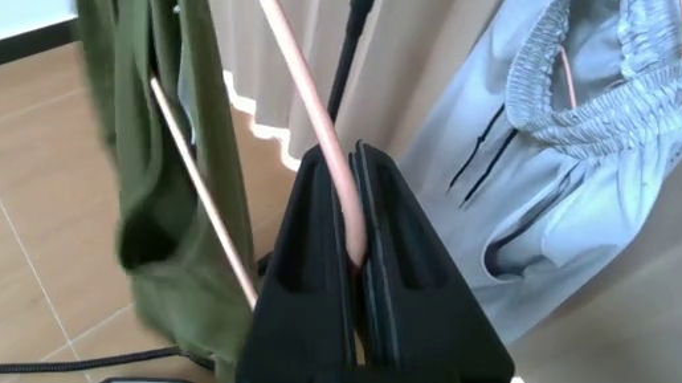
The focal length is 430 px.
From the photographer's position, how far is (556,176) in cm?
33.4

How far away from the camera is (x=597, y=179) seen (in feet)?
1.008

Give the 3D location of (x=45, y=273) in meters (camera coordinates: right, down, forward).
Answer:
(-0.774, 0.216, 1.086)

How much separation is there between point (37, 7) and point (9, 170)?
2.204 ft

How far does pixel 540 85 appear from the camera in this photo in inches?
16.73

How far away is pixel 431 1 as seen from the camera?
67.9cm

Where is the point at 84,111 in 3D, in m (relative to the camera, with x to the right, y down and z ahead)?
(-0.855, -0.264, 1.375)

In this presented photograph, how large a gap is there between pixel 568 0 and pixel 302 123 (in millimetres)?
839

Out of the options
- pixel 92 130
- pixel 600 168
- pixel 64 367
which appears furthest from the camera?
pixel 92 130

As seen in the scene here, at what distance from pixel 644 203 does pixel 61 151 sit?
1.451 meters

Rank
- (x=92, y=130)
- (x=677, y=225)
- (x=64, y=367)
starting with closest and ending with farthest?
(x=677, y=225) → (x=64, y=367) → (x=92, y=130)

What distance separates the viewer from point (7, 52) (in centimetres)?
145.7

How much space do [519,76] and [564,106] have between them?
0.171 feet

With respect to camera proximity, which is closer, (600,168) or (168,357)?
(600,168)

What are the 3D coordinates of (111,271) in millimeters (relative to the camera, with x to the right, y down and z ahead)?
(-611, 213, 1120)

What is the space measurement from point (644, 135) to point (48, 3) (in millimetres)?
1869

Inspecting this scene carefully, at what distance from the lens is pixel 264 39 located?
103.5cm

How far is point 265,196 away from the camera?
4.296 ft

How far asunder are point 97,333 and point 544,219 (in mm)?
1079

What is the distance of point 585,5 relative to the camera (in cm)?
41.5

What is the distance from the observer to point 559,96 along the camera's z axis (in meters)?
0.425

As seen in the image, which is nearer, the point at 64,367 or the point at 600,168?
the point at 600,168
